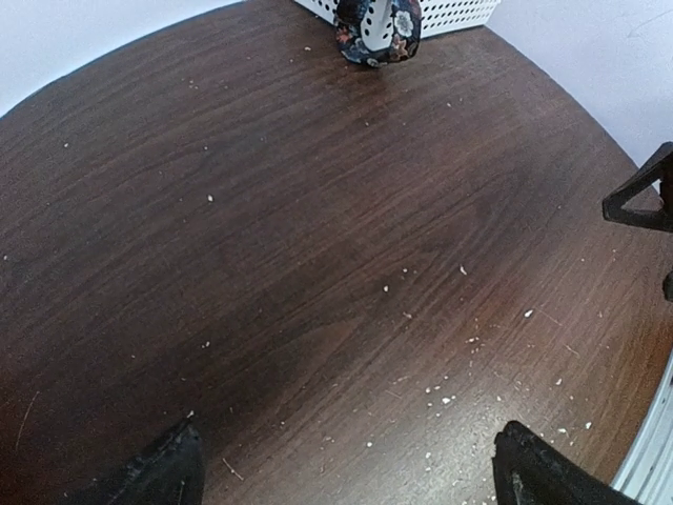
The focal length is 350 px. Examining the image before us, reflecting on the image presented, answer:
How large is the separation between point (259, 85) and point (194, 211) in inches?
6.13

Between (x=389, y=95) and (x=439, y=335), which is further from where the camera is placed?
(x=389, y=95)

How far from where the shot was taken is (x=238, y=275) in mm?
240

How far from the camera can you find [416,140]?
0.32 metres

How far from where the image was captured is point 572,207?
324 mm

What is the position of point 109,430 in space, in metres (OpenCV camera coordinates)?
(-0.157, 0.112, 0.182)

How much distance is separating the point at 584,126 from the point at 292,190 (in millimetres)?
422

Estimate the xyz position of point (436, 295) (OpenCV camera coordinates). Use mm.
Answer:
(69, 24, 258)

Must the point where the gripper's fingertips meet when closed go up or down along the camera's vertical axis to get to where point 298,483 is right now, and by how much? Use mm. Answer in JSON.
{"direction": "down", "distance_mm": 86}

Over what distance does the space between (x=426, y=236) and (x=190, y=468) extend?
0.24 meters

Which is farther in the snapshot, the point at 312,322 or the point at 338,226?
the point at 338,226

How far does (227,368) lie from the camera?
21.5 cm

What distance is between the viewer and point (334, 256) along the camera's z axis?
25.8 cm

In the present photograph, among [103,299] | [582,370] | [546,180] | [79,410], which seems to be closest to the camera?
[79,410]

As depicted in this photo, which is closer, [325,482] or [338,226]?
[325,482]

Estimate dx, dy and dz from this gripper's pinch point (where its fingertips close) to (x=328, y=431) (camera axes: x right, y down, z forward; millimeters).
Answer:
(-12, 55, 116)

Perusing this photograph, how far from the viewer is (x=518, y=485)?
77 mm

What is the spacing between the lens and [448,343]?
24.5cm

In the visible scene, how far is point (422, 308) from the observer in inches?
9.94

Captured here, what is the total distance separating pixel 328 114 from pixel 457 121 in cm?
13.8

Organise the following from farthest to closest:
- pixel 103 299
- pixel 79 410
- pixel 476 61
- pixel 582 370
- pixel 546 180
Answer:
pixel 476 61 → pixel 546 180 → pixel 582 370 → pixel 103 299 → pixel 79 410

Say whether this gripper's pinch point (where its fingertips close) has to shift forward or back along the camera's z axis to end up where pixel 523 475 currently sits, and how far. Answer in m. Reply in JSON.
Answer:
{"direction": "back", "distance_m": 0.019}

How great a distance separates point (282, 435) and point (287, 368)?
44 mm

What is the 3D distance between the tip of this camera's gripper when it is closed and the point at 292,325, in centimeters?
14.5

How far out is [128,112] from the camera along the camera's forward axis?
0.28 metres

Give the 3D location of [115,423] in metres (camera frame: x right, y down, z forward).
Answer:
(-0.154, 0.107, 0.185)
